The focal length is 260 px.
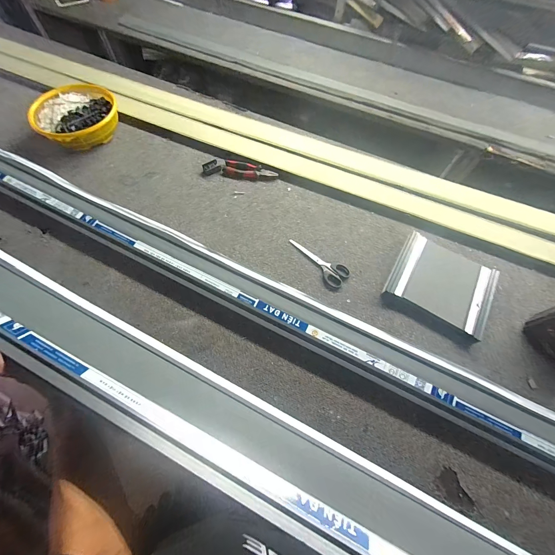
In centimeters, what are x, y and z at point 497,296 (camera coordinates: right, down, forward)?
(52.7, 4.6, 63.4)

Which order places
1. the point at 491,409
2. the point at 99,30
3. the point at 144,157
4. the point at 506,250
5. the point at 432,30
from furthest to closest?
the point at 99,30
the point at 432,30
the point at 144,157
the point at 506,250
the point at 491,409

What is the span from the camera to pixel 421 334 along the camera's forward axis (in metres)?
0.600

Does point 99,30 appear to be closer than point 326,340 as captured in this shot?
No

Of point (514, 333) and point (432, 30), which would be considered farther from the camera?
point (432, 30)

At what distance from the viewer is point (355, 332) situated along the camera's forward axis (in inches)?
22.61

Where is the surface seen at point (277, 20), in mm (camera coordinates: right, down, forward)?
(-3, -1357, 1374)

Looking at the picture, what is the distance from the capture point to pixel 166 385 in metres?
0.417

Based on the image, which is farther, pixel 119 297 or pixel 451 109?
pixel 451 109

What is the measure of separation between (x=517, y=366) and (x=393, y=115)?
1.080 meters

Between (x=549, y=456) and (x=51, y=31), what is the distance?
273.5 cm

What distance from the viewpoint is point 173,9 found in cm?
146.5

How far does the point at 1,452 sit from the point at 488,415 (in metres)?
2.044

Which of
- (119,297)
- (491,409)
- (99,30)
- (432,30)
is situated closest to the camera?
(491,409)

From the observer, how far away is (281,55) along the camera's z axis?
149.5cm

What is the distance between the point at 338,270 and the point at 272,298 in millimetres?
185

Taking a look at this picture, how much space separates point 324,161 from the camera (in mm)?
810

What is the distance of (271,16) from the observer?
1.367m

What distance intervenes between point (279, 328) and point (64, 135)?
80.4 cm

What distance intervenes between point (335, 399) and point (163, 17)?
209.2 cm

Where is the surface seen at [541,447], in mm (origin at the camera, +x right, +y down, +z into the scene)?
(481, 310, 485)

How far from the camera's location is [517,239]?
0.770 meters

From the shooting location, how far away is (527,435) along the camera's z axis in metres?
0.491
